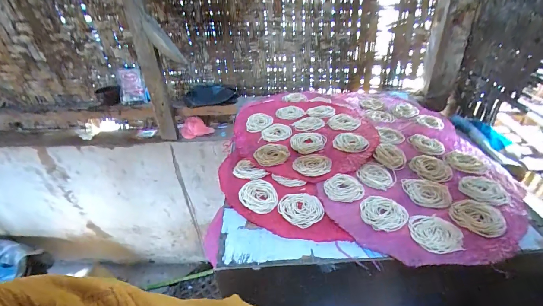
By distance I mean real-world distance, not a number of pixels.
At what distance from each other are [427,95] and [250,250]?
941 millimetres

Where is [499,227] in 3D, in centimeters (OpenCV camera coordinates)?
(35.0, 11.4, 43.6)

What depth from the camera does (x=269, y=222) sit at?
18.49 inches

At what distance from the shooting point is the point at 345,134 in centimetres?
64.1

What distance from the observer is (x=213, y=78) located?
1.140m

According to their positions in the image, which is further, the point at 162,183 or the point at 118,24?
the point at 162,183

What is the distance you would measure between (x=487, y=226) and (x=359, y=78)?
0.784m

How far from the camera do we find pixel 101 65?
1.062 metres

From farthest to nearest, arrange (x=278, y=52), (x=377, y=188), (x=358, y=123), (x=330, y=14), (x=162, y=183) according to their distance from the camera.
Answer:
(x=162, y=183) > (x=278, y=52) > (x=330, y=14) > (x=358, y=123) > (x=377, y=188)

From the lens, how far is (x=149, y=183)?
122.0 cm

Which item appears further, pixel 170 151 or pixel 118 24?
pixel 170 151

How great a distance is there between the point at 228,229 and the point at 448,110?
3.134 feet

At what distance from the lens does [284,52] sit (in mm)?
1074

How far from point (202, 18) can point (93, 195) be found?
89.7 centimetres

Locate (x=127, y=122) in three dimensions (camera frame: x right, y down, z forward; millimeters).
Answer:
(-602, -128, 1192)

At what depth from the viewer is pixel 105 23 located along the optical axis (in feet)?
3.207

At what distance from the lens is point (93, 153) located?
1.133m

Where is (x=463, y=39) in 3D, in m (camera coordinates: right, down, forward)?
(0.614, -0.361, 0.908)

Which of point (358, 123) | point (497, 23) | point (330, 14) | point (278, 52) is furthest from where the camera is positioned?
point (278, 52)

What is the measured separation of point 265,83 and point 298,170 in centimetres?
66.2

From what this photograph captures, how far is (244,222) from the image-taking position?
475mm

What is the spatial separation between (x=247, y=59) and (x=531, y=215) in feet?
3.111

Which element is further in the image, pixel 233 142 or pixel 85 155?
pixel 85 155
